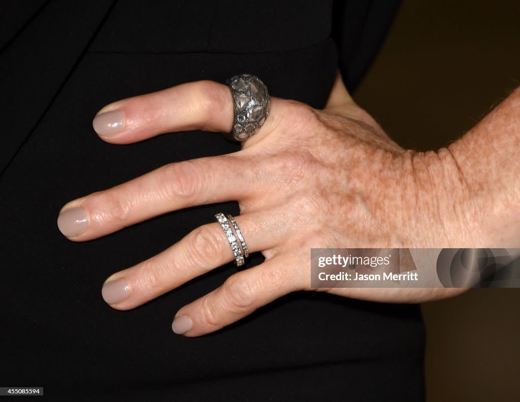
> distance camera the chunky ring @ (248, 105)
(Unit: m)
Its depth is about 0.309 metres.
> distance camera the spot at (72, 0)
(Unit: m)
Its depth is about 0.282 metres.
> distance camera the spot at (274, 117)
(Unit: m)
Its depth is about 0.320 metres.
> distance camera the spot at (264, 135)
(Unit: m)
Its depth is about 0.323 metres.
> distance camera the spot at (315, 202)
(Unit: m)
Its depth is about 0.320 metres.
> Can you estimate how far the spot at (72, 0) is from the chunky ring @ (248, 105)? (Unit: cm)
About 7.9 centimetres, straight-line.
